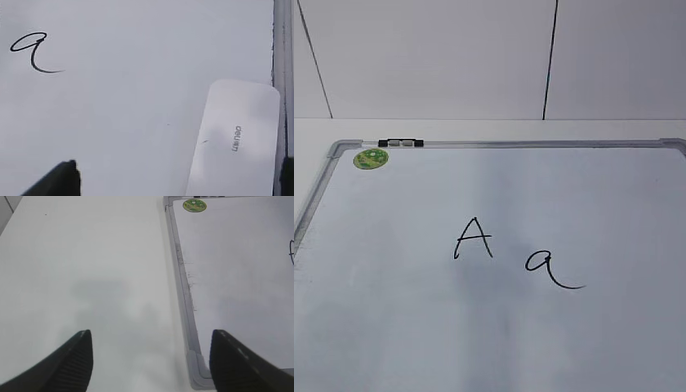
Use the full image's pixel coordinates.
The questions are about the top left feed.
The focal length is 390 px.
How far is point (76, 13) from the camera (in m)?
0.454
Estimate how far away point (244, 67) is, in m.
0.392
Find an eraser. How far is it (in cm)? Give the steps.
Pixel: (236, 155)
Endpoints: (195, 148), (275, 162)
Apparent size = √((275 − 195)² + (162 − 148)²) = 81 px
Actual size ≈ 6.2 cm
Distance = focal length × actual size / apparent size = 390 × 6.2 / 81 = 29.9 cm
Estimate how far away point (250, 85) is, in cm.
35.1
